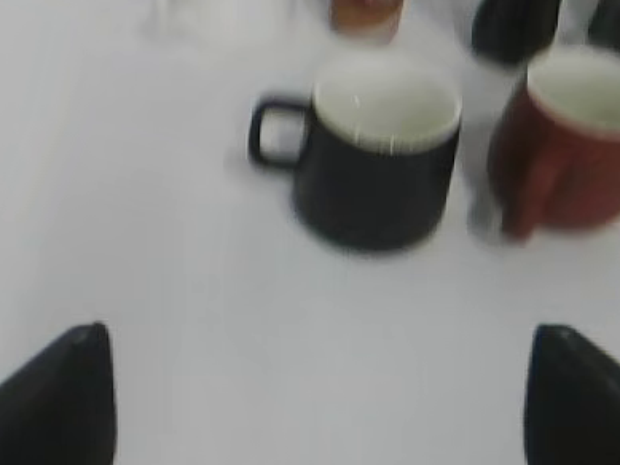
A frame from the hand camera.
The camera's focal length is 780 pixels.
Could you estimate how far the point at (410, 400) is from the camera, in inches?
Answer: It's roughly 15.1in from the lens.
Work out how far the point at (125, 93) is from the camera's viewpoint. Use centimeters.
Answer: Roughly 52.7cm.
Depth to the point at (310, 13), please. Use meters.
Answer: I'd estimate 0.619m.
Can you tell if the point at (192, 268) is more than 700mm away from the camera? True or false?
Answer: False
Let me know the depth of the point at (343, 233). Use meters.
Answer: Roughly 0.429m from the viewpoint.
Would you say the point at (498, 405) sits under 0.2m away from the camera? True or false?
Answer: False
